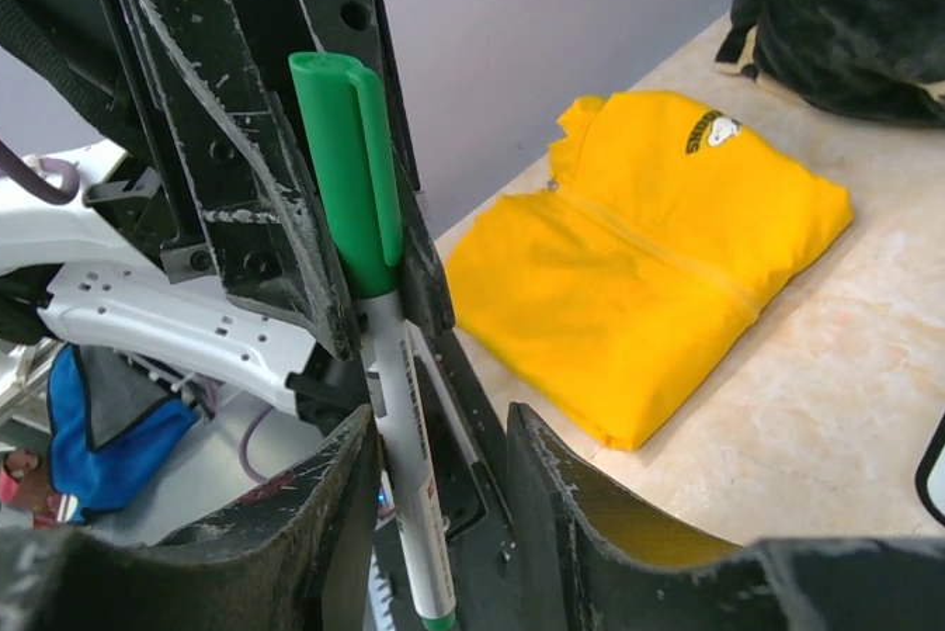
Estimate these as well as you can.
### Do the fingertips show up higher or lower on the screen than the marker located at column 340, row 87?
The fingertips are lower in the 2D image.

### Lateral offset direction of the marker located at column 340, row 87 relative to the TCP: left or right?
The lateral correction needed for the marker located at column 340, row 87 is to the left.

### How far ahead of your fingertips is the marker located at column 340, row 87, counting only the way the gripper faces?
The remaining forward travel before the fingers are even with the marker located at column 340, row 87 is 11 mm.

